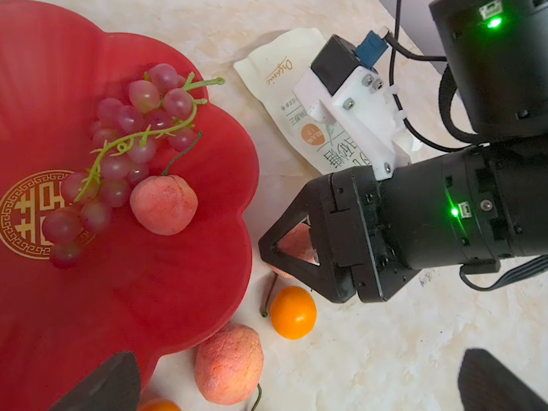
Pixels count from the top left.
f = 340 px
In pixel coordinates where y counts downward from the top row, which of the printed paper packet at pixel (279, 72) or the pink peach at pixel (163, 204) has the smaller y value?

The printed paper packet

To push the pink peach at pixel (163, 204) aside, should the gripper travel along the right or left part of the frame?

Left

At a constant speed, which of the pink peach at pixel (163, 204) or the printed paper packet at pixel (279, 72) would the camera reach sooner if heading straight for it?

The pink peach

If this photo were converted to a disparity image with closer points shown lighter, which would be darker, the pink peach at pixel (163, 204) or the printed paper packet at pixel (279, 72)?

The printed paper packet

Seen from the camera, is the motion right or left when the hand shifts sideways from where the printed paper packet at pixel (279, 72) is to where the pink peach at pixel (163, 204) is?

Left

